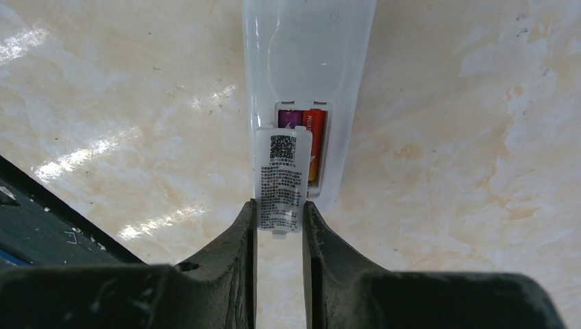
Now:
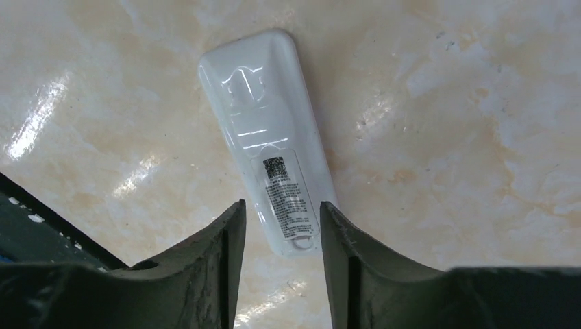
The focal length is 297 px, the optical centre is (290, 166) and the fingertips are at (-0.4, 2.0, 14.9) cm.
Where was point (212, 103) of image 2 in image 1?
[248, 14]
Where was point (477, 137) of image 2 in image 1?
[490, 131]
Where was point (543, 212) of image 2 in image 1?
[498, 205]
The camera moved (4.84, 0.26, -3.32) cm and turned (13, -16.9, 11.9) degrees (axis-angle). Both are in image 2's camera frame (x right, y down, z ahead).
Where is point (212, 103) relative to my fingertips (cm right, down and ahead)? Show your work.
Match in image 1: (248, 14)
Lens distortion: small
Without the rotation = (248, 14) rotated by (-13, 16.9, -11.9) degrees = (315, 94)
Disparity in x = 315 − 212 = 103 px
Pixels from centre = 315 − 290 = 25 px
Depth = (focal length × move right − pixels from centre × move ahead) ÷ disparity = (297 × 4.84 − 25 × (-3.32)) ÷ 103 = (1437.48 − (-83)) ÷ 103 = 1520.48 ÷ 103 = 14.8 cm
Right of the camera = (x − centre x) × depth ÷ focal length = (212 − 290) × 14.8 ÷ 297 = -3.9 cm
Down from the camera = (y − centre y) × depth ÷ focal length = (103 − 166) × 14.8 ÷ 297 = -3.1 cm
Offset = (right, down, depth) − fingertips = (-3.9, -3.1, 14.8) − (-0.4, 2.0, 14.9) = (-3.5, -5.1, -0.1) cm
Would closing now pinch that exact spot? no
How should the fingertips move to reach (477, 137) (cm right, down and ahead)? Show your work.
Match in image 1: (490, 131)
Lens distortion: small
Without the rotation = (490, 131) rotated by (-13, 16.9, -11.9) degrees = (638, 136)
Disparity in x = 638 − 477 = 161 px
Pixels from centre = 638 − 290 = 348 px
Depth = (focal length × move right − pixels from centre × move ahead) ÷ disparity = (297 × 4.84 − 348 × (-3.32)) ÷ 161 = (1437.48 − (-1155.36)) ÷ 161 = 2592.84 ÷ 161 = 16.1 cm
Right of the camera = (x − centre x) × depth ÷ focal length = (477 − 290) × 16.1 ÷ 297 = 10.1 cm
Down from the camera = (y − centre y) × depth ÷ focal length = (137 − 166) × 16.1 ÷ 297 = -1.6 cm
Offset = (right, down, depth) − fingertips = (10.1, -1.6, 16.1) − (-0.4, 2.0, 14.9) = (10.5, -3.6, 1.2) cm
Would closing now pinch that exact spot? no
